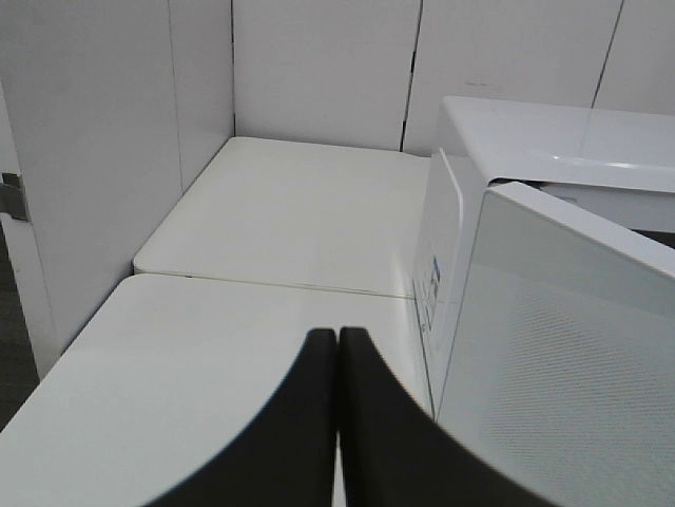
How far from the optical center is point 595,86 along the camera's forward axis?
3.251 ft

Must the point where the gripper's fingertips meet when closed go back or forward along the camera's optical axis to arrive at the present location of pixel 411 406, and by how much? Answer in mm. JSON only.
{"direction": "back", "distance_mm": 36}

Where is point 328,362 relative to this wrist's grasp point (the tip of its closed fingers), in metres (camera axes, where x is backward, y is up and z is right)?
(0.022, 0.007, -0.001)

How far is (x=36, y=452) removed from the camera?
427 millimetres

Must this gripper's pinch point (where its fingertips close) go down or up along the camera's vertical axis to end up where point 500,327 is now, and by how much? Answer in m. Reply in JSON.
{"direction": "down", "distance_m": 0.035}

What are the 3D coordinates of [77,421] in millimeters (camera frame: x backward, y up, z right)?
(-458, -166, -224)

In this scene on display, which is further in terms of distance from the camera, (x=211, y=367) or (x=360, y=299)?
(x=360, y=299)

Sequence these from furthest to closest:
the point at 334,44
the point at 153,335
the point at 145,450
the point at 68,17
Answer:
the point at 334,44 → the point at 153,335 → the point at 68,17 → the point at 145,450

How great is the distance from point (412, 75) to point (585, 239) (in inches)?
31.15

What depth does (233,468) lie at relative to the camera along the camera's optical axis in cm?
6.7

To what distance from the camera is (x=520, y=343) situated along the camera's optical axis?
344mm

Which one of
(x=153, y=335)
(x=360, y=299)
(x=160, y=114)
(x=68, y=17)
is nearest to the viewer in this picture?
(x=68, y=17)

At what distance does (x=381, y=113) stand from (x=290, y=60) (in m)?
0.210

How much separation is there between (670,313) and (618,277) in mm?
30

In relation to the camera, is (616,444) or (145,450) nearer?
(616,444)

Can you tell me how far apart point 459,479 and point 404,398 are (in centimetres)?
2.4

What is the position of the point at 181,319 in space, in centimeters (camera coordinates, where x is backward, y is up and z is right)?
(-58.8, -10.0, -17.3)

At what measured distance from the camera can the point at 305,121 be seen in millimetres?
1100

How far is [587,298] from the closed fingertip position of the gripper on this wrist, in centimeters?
22.5

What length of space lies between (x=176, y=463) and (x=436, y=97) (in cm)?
82.6

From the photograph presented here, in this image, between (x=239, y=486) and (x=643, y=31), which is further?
(x=643, y=31)

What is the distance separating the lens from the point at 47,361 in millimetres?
543

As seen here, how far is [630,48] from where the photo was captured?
95.3 centimetres

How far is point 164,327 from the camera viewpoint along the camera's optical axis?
57.4 cm

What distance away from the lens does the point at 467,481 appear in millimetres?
63

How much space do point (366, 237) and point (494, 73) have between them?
459mm

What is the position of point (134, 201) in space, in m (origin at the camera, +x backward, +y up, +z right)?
(-0.676, 0.038, -0.259)
